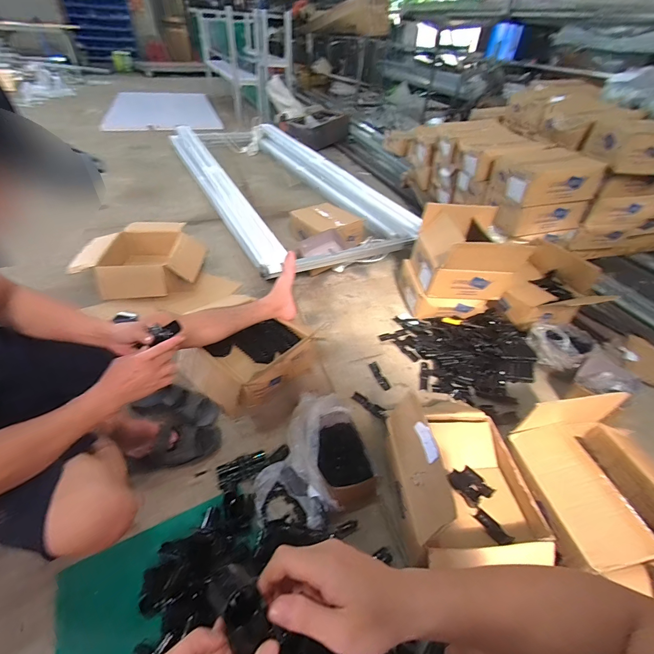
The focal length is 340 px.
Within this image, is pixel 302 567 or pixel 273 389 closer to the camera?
pixel 302 567

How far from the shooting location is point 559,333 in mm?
1192

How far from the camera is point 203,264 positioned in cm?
159.1

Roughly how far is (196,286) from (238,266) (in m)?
0.234

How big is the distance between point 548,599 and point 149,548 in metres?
0.793

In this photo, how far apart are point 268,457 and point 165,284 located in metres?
0.868

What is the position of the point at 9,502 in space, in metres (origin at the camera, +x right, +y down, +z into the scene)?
(-0.482, 0.266, 0.521)

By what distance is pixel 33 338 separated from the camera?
2.490 ft

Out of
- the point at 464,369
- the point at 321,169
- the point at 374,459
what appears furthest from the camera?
the point at 321,169

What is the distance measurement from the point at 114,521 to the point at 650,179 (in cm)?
200.5

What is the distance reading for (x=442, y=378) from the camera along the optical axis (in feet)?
3.833

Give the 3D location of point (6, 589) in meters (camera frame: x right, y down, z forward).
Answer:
(-0.655, 0.537, 0.702)

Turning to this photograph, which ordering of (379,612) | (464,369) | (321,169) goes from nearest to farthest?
1. (379,612)
2. (464,369)
3. (321,169)

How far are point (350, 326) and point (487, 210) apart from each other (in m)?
0.679

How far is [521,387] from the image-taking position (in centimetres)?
116.2

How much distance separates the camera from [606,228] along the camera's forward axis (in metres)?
1.644

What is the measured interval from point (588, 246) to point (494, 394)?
118.0 cm

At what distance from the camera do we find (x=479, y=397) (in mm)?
1138

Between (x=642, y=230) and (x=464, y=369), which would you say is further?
(x=642, y=230)

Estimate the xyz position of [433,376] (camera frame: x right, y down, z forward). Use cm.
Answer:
(36.6, 16.8, 117.5)

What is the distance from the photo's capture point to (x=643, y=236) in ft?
5.959

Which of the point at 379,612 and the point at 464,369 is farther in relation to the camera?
the point at 464,369

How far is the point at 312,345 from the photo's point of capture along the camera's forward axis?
125.9 cm
